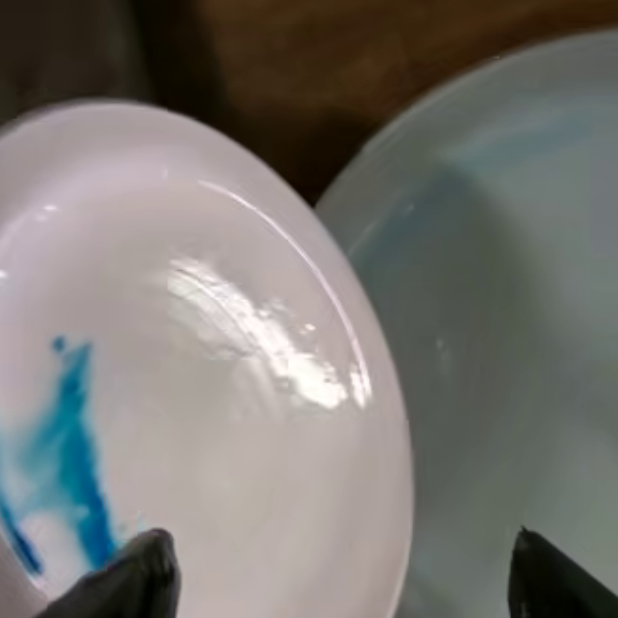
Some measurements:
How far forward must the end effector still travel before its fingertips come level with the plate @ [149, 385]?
~9 centimeters
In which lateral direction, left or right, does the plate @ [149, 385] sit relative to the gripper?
Left
